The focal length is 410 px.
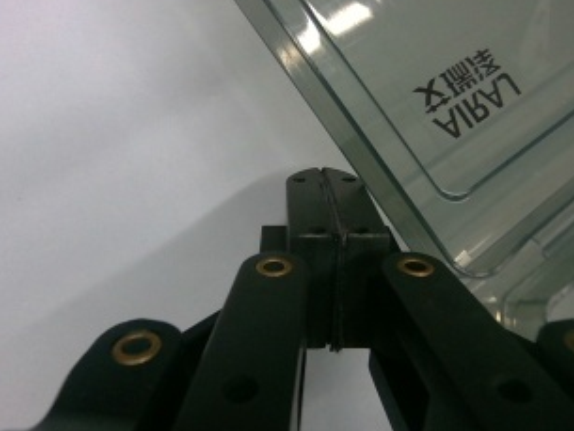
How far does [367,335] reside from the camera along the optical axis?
0.088 metres

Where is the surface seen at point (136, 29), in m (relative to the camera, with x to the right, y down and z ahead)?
(-0.043, -0.053, 0.118)

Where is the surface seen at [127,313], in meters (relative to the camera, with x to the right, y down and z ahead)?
(-0.039, 0.024, 0.099)

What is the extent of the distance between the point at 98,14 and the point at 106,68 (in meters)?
0.018

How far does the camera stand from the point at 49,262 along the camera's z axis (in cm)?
9.9

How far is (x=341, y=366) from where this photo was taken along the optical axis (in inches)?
3.85

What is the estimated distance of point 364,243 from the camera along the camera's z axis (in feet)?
0.279

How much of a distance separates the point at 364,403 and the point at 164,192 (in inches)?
2.94

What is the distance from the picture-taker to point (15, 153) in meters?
0.104

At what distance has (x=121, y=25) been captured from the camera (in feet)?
0.385

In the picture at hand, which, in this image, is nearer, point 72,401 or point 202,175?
point 72,401

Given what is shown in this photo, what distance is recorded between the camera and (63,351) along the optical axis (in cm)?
9.5

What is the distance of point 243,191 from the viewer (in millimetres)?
111

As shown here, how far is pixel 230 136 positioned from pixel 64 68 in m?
0.048

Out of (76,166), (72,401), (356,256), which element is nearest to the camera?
(72,401)

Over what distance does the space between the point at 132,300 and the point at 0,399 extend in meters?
0.034

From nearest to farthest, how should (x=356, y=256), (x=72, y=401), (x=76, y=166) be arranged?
(x=72, y=401), (x=356, y=256), (x=76, y=166)

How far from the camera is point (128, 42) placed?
0.116 metres

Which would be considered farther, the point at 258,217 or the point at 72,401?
the point at 258,217

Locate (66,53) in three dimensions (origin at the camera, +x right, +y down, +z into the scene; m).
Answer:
(-0.060, -0.044, 0.113)

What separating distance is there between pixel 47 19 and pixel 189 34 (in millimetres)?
38

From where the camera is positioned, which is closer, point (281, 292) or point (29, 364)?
point (281, 292)
